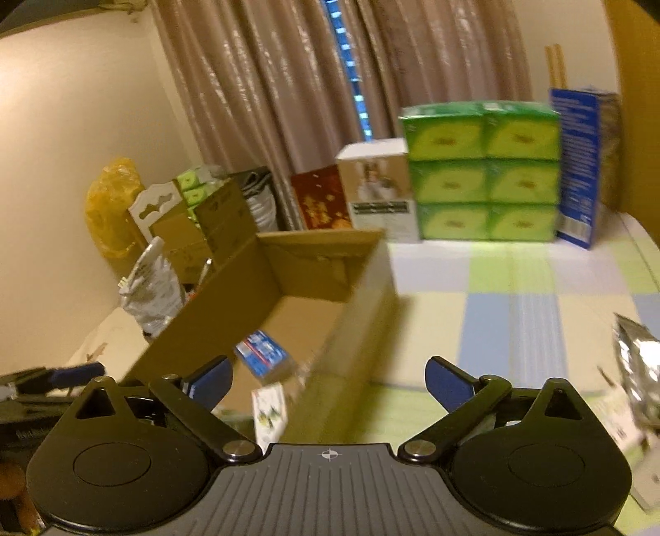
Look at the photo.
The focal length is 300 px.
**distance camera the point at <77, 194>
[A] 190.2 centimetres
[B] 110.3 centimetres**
[B]

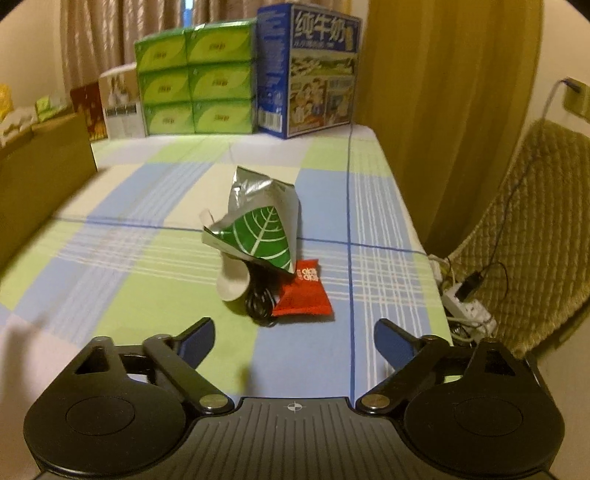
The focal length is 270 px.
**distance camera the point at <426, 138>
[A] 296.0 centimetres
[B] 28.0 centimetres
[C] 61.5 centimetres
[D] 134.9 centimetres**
[C]

